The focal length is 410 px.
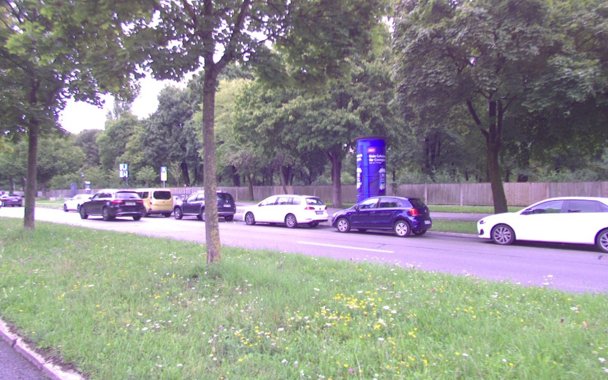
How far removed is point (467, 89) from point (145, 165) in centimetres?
6553

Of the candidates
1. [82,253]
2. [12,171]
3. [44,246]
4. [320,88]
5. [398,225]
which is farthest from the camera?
[12,171]

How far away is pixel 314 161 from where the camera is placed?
3230 centimetres

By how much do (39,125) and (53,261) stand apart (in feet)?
20.5

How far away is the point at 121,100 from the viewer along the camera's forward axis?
12999mm

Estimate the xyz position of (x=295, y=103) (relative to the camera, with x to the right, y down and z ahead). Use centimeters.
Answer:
(-45, -473, 2268)

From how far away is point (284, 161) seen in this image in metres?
40.1

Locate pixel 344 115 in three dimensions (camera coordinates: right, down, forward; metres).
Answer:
(2.18, -3.86, 21.68)

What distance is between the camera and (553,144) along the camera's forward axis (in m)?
19.6

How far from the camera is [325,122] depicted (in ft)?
74.6

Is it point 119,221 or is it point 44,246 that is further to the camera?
point 119,221

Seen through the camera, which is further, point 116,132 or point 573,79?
point 116,132

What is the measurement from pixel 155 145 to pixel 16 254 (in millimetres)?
58254

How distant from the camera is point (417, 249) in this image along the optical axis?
1078 centimetres

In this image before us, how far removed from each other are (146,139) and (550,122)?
56.9m

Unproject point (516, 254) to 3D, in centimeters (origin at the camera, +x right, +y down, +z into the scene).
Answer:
(521, 154, 1001)

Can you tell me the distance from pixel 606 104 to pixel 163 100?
192ft

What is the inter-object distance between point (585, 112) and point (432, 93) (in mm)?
7224

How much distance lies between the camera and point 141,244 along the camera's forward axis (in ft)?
32.1

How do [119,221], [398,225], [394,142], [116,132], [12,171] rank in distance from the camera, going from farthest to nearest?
1. [116,132]
2. [12,171]
3. [394,142]
4. [119,221]
5. [398,225]

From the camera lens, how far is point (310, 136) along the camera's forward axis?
23204mm

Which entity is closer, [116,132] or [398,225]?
[398,225]

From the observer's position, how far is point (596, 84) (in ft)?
39.6
